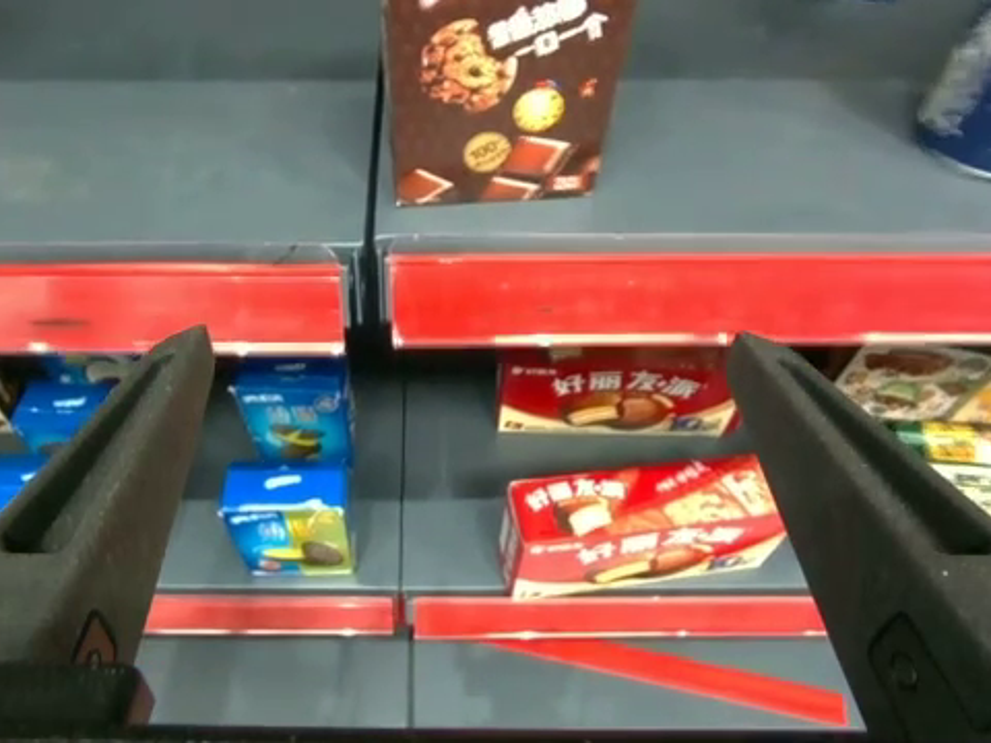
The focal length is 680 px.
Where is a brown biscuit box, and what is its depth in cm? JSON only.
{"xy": [500, 65], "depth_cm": 26.5}
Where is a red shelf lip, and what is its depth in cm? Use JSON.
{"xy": [9, 308], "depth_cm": 30.3}
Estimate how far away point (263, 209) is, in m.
0.32
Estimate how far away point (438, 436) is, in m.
0.73
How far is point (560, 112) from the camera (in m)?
0.29
